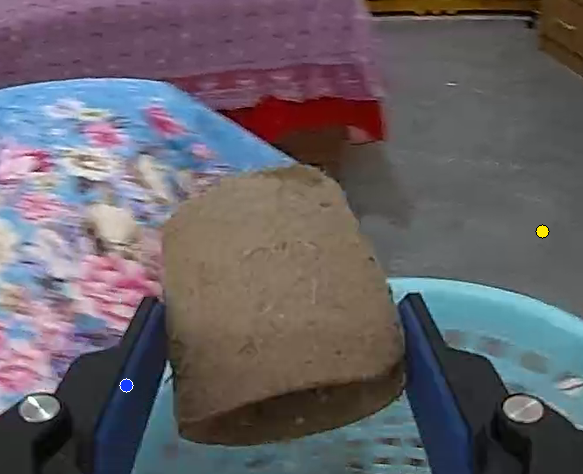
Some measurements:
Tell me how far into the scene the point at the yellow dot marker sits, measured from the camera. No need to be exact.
about 1.10 m
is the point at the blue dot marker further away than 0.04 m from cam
yes
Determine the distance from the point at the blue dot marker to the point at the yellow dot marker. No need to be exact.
about 1.16 m
